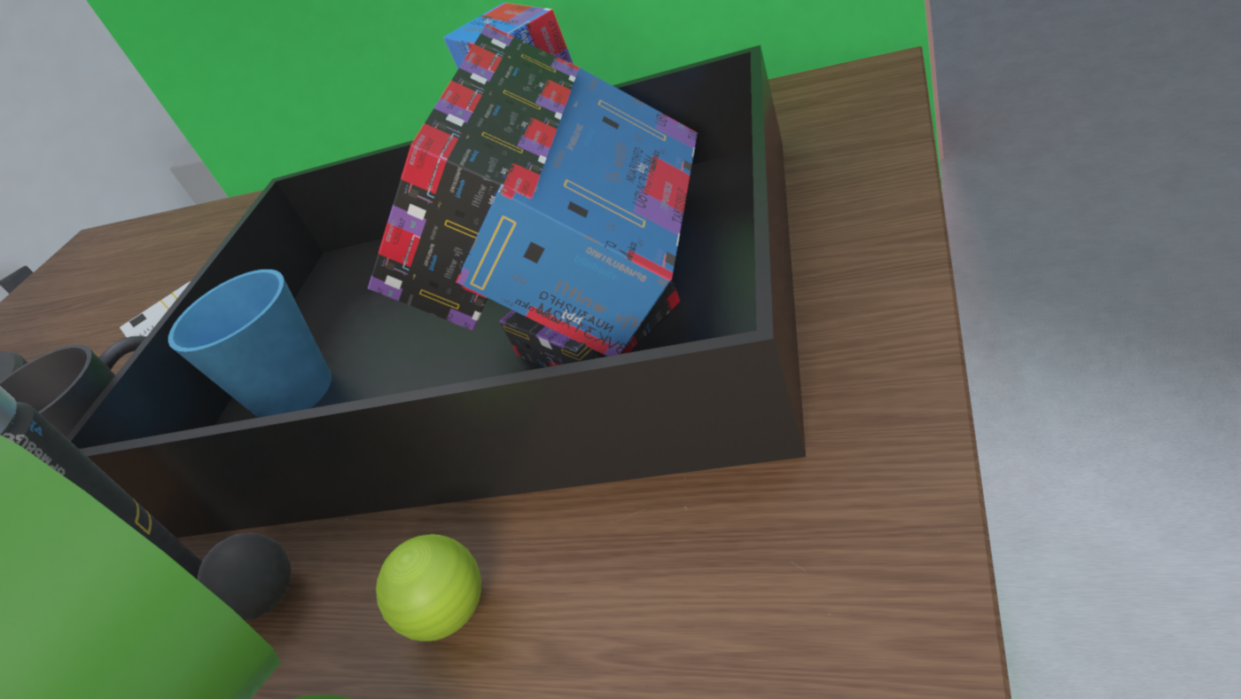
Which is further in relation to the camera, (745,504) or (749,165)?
(749,165)

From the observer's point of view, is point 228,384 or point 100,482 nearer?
point 100,482

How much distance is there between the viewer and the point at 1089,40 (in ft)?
7.29

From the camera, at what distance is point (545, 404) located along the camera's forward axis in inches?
15.01

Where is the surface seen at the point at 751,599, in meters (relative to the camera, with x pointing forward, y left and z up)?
(0.341, -0.054, -0.102)

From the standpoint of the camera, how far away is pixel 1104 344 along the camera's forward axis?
1465 mm

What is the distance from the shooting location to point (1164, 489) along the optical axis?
1235 millimetres

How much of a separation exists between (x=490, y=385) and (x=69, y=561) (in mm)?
201

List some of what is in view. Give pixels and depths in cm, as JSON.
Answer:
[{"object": "ball", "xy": [247, 574], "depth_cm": 39.8}]

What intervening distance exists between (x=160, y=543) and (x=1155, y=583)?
122.4 cm

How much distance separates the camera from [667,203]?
471 millimetres

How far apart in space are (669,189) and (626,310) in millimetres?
92

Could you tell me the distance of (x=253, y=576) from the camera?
400 millimetres

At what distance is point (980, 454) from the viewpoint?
4.530 ft

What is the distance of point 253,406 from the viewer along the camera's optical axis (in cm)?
52.9

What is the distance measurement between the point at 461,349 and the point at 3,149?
8.934ft

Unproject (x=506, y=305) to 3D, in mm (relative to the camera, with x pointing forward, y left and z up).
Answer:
(443, 61, 23)

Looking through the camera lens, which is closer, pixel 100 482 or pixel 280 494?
pixel 100 482
